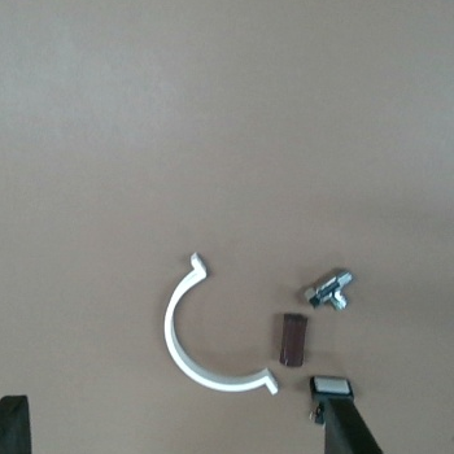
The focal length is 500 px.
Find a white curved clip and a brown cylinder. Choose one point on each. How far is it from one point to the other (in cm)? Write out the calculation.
White curved clip: at (263, 379), depth ≈ 62.3 cm
Brown cylinder: at (296, 322), depth ≈ 60.5 cm
Difference across the image ≈ 8.3 cm
Depth difference = 62.3 - 60.5 = 1.8 cm
Total distance = sqrt(difference across the image^2 + depth difference^2) = sqrt(8.3^2 + 1.8^2) = 8.5 cm
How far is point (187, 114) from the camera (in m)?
0.59
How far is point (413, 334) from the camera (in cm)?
62.1
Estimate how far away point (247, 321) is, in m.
0.63
